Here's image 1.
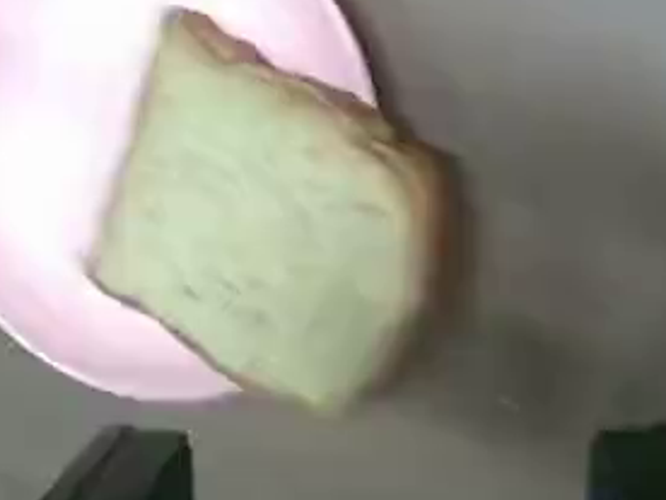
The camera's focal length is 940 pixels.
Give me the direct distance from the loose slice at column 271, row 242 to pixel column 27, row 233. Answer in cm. around 13.4 centimeters
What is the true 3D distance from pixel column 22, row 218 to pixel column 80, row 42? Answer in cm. around 8.0 centimeters
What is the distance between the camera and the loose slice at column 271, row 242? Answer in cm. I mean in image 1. around 33.2 centimeters
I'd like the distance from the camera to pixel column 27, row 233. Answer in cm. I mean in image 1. around 41.3 centimeters
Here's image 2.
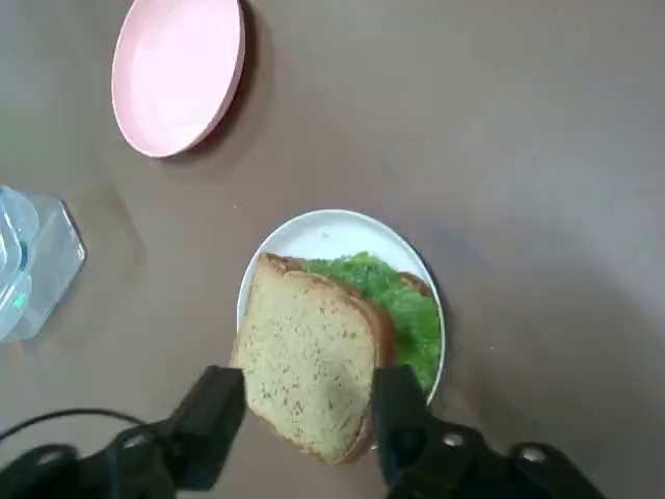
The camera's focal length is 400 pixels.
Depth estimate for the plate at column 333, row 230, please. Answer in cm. around 32.6 centimeters
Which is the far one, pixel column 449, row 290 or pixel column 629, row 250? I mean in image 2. pixel column 449, row 290
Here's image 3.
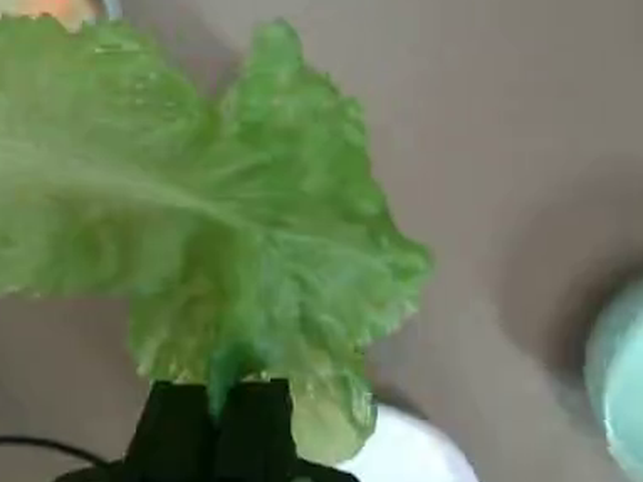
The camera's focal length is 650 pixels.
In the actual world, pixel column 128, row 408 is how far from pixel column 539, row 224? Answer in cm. around 25.0 centimeters
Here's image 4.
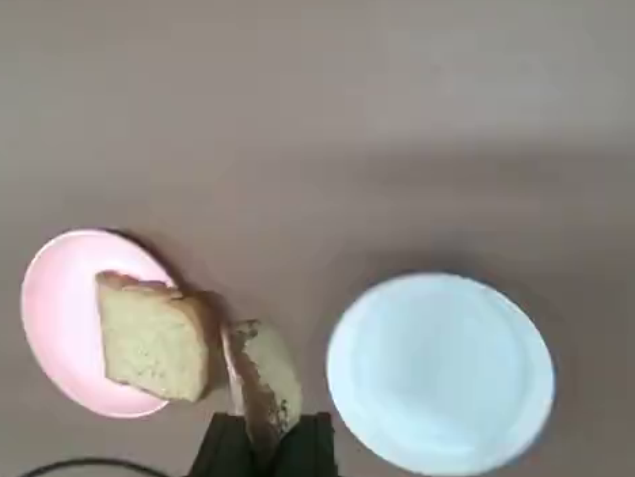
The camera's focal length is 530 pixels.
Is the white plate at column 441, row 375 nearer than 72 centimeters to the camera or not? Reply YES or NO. YES
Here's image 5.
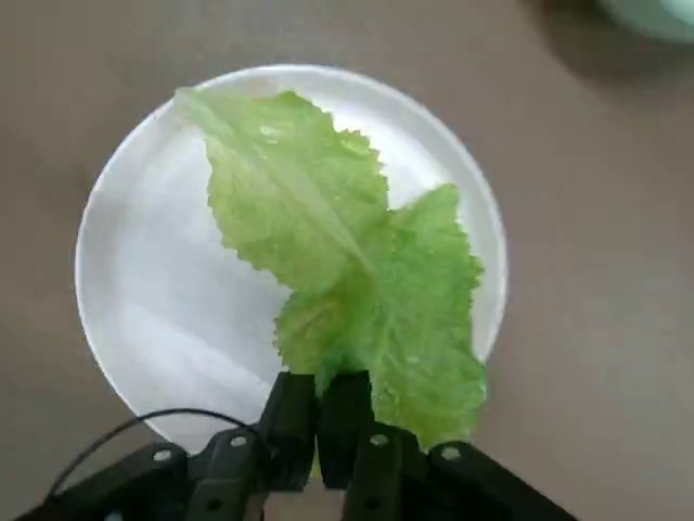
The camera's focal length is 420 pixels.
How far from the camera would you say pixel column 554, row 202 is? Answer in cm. around 20.5 centimeters
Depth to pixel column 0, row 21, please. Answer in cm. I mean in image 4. around 50.3 centimeters
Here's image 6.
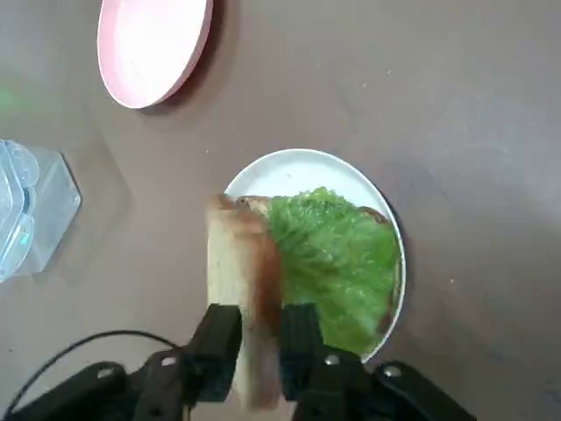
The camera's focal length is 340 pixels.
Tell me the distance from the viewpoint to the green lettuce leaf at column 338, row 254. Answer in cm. around 22.7 centimeters
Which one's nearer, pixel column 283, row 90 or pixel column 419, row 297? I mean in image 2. pixel column 419, row 297
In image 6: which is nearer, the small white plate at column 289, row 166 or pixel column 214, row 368 pixel column 214, row 368
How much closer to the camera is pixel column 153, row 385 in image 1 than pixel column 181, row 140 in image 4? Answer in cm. 8.8 centimeters
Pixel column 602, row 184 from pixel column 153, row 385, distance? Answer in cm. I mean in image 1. around 19.3 centimeters
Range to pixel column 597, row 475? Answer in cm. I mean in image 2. around 23.7 centimeters
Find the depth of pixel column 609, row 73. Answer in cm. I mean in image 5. around 19.3 centimeters
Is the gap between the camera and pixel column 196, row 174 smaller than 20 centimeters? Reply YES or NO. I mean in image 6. NO
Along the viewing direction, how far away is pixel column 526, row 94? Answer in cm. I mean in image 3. around 34.4 centimeters
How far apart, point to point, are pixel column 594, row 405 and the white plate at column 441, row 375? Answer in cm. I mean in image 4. around 12.4 centimeters
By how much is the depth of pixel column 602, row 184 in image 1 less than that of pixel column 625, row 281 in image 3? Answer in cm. 6.0 centimeters
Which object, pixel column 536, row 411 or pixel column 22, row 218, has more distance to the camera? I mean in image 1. pixel column 22, row 218
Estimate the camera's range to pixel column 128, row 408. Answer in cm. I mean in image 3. around 36.0 centimeters
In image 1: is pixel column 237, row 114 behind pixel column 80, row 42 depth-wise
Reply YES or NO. NO
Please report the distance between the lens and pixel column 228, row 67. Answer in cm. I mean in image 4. around 45.1 centimeters
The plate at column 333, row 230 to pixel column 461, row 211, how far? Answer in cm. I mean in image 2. around 10.1 centimeters
